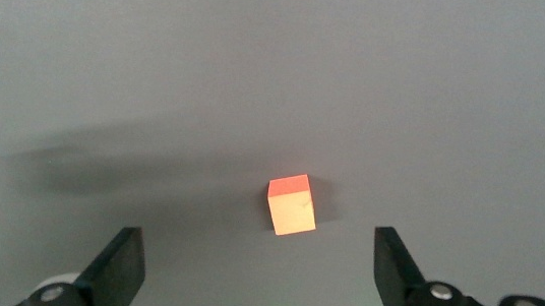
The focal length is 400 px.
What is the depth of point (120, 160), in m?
0.63
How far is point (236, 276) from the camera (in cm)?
66.4
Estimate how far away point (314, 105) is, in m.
0.60
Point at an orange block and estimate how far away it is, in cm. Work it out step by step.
Position in the image: (289, 194)
Edges: (286, 178), (295, 232)
Span in pixels = sqrt((295 - 286)^2 + (232 - 178)^2) = 55 px
True span ≈ 8.1 cm
Distance from the camera = focal length * true span / span in pixels = 400 * 8.1 / 55 = 58.9 cm
